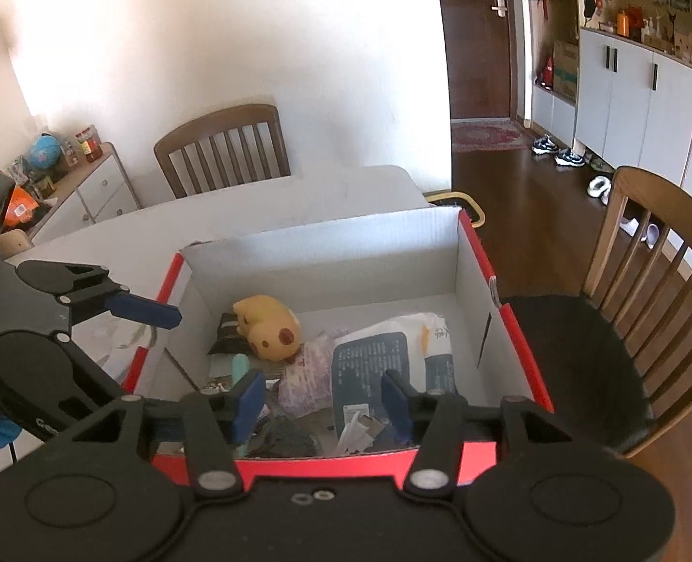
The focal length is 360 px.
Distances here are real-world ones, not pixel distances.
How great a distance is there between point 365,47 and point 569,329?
39.81 inches

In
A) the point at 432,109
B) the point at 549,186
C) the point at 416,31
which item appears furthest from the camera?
the point at 549,186

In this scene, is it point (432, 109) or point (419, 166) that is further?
point (419, 166)

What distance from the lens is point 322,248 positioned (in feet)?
1.113

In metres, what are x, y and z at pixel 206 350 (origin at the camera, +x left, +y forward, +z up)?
(0.144, 0.350, -0.071)

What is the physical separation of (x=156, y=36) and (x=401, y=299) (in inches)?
46.99

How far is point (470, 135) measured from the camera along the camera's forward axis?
2424mm

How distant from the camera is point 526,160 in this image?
2120 millimetres

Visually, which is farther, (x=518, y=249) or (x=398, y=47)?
(x=518, y=249)

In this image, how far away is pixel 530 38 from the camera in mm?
1994

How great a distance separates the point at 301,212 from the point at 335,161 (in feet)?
2.654

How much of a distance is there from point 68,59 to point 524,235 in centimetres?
209.0

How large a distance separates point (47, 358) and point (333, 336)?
22.9cm

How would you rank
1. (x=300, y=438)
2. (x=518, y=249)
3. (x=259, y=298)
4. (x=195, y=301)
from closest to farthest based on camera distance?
1. (x=300, y=438)
2. (x=259, y=298)
3. (x=195, y=301)
4. (x=518, y=249)

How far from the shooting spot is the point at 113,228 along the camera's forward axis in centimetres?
63.9

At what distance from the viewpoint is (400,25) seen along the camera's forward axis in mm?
952

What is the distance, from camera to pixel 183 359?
30.1 cm

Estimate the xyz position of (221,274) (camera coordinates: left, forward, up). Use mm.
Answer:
(125, 350, 7)

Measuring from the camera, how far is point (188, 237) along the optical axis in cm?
55.2

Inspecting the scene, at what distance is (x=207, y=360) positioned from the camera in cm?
34.8

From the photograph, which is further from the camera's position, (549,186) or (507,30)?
(507,30)

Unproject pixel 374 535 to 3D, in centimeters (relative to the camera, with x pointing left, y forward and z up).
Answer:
(-0.5, 4.4, -3.8)

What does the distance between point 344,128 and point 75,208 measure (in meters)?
0.959
